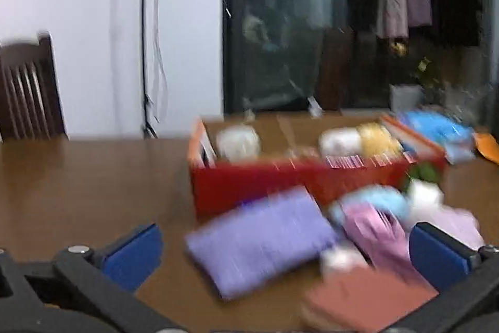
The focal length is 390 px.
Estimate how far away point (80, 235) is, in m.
0.382
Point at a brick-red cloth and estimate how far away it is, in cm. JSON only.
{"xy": [362, 299], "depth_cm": 26.1}
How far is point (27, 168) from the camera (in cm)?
56.0
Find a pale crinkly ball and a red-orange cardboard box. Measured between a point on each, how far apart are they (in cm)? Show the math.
Pale crinkly ball: at (238, 143), depth: about 57.9 cm
Red-orange cardboard box: at (315, 182), depth: about 43.8 cm
Offset across the image: about 11.2 cm
Depth offset = 57.9 - 43.8 = 14.1 cm
Straight-line distance = sqrt(offset across the image^2 + depth offset^2) = sqrt(11.2^2 + 14.1^2) = 18.0 cm
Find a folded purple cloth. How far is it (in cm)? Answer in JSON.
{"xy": [263, 247], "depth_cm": 33.4}
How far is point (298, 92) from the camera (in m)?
2.238
